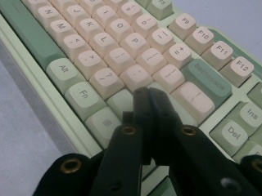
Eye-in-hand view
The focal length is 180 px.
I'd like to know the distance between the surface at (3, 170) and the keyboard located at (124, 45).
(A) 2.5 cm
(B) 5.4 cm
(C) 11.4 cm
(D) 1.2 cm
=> C
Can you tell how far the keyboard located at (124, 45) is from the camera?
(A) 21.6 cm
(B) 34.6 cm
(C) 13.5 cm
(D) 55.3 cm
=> C
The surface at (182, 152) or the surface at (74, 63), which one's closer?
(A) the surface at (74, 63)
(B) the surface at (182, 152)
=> B
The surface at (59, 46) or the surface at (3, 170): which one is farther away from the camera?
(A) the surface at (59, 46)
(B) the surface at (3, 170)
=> A
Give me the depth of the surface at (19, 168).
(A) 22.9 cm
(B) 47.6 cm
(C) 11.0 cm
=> C
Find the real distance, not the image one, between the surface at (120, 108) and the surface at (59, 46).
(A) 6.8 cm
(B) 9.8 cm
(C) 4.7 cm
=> A
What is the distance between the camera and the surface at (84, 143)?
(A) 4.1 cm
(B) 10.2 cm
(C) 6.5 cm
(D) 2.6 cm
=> B
